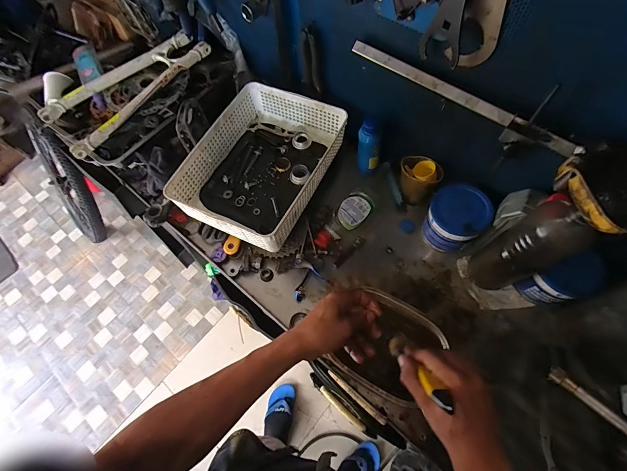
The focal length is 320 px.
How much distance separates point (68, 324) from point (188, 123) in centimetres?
139.0

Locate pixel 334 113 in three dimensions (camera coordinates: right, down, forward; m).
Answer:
(0.044, -0.255, 0.664)

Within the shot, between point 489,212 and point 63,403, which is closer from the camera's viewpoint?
point 489,212

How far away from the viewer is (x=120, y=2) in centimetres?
73.9

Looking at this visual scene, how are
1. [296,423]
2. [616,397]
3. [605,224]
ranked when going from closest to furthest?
[605,224] → [616,397] → [296,423]

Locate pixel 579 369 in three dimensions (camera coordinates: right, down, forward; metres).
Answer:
(0.445, 0.224, 0.532)

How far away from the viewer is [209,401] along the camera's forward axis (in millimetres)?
377

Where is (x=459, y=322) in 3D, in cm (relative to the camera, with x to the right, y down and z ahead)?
(27.1, 16.2, 58.9)

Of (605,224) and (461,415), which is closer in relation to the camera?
(605,224)

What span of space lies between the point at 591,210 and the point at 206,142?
2.049ft

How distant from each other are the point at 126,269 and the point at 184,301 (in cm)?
36.9

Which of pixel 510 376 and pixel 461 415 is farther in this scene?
pixel 510 376

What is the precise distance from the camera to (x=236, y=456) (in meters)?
0.497

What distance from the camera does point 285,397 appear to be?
1.279 meters

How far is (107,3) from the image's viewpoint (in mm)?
956

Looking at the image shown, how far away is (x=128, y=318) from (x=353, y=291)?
1.393 m

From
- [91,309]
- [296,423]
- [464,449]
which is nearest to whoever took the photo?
[464,449]

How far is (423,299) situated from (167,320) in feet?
4.142

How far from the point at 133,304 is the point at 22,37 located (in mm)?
1086

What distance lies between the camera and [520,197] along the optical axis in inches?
20.15

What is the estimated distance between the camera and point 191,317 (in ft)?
4.829

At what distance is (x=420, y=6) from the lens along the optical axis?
42.2cm

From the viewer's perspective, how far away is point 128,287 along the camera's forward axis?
1560mm
